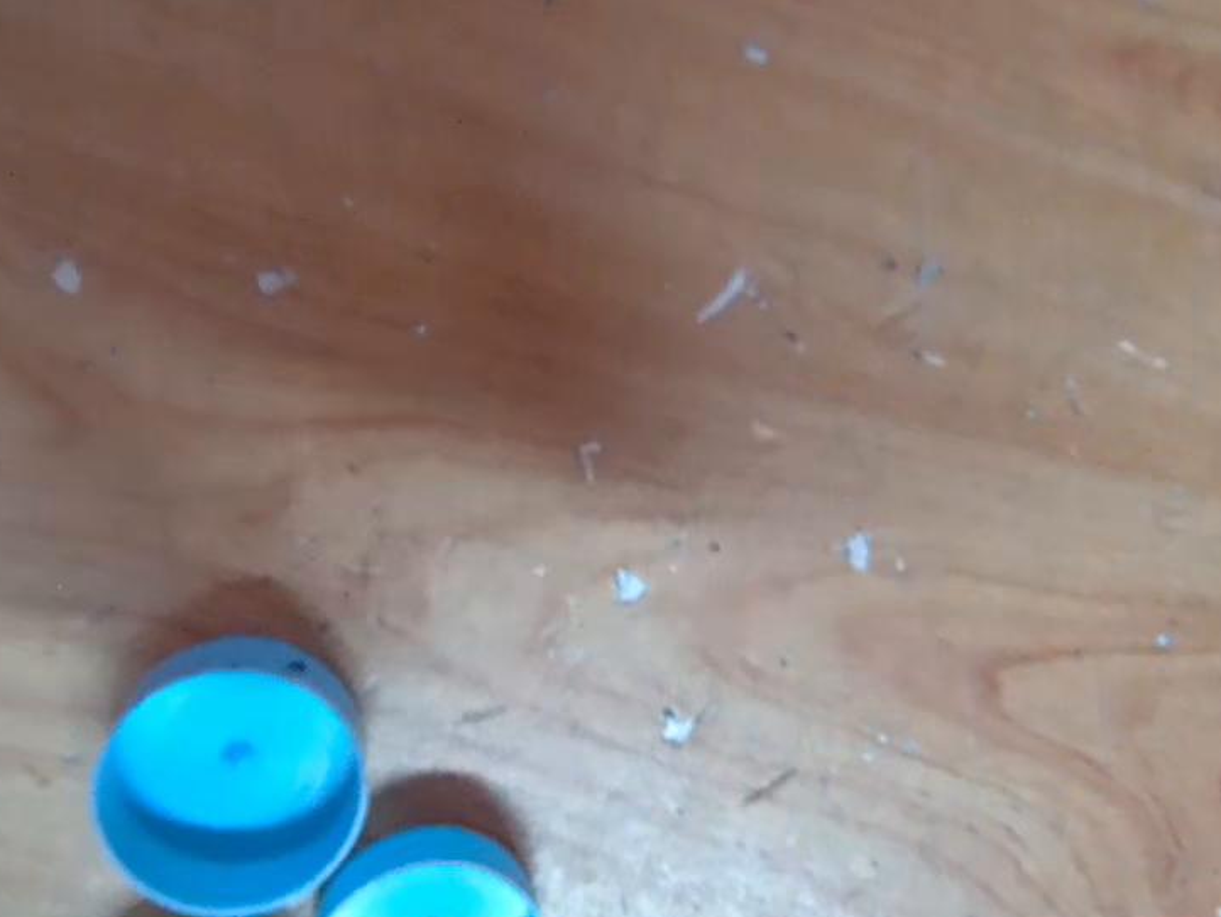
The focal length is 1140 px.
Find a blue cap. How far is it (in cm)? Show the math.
Position in the image: (230, 802)
Edge pixels: (154, 899), (320, 663)
Size in pixels = √((320 - 154)² + (899 - 663)²) = 289 px
Physical size ≈ 2.9 cm
Depth = focal length × physical size / size in pixels = 1140 × 2.9 / 289 = 11.4 cm
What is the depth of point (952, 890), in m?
0.15
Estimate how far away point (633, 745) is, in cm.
13.1
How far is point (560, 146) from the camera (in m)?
0.11
